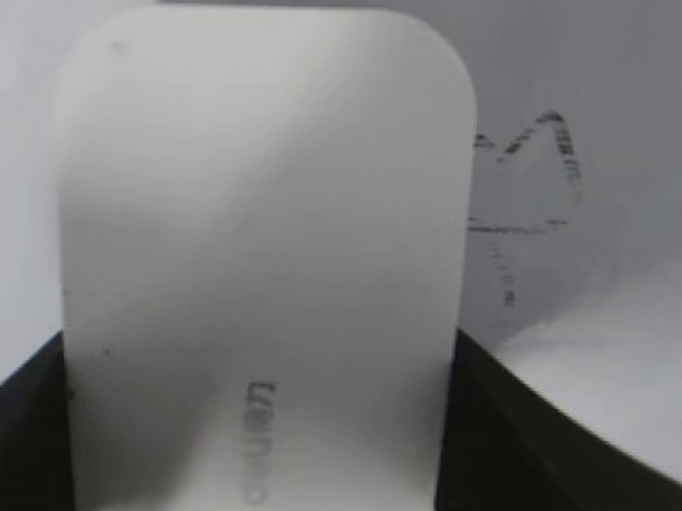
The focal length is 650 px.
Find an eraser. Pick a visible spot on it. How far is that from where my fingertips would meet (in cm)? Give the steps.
Where the fingertips would meet: at (255, 369), depth ≈ 12.1 cm
Eraser: at (260, 258), depth ≈ 9.5 cm
Ahead = object depth − fingertip depth = 9.5 − 12.1 = -2.6 cm
Right of the fingertips ≈ 0.1 cm
Down from the fingertips ≈ -2.2 cm
Distance = √(ahead² + right² + down²) = √((-2.6)² + 0.1² + (-2.2)²) = 3.4 cm
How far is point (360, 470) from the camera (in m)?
0.103
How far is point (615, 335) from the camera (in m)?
0.131
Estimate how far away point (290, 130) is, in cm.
9.2
